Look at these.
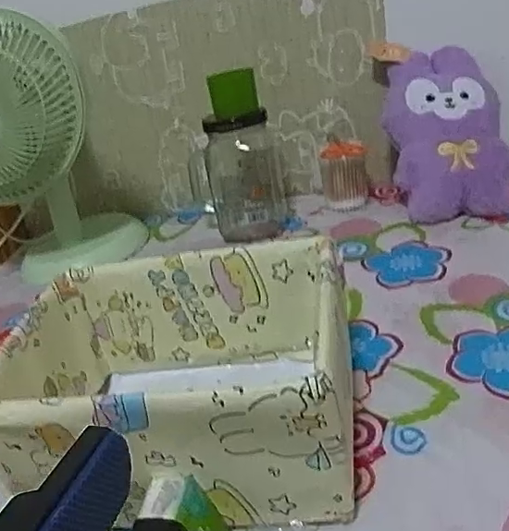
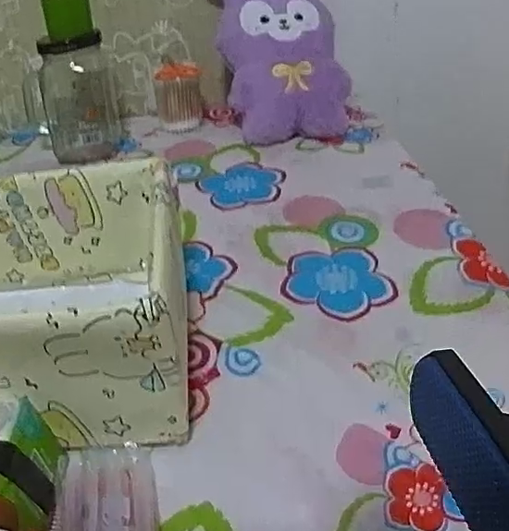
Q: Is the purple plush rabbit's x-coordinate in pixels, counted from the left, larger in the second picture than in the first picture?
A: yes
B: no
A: B
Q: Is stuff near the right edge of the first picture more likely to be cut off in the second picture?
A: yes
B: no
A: B
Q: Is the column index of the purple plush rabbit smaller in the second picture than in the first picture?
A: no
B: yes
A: B
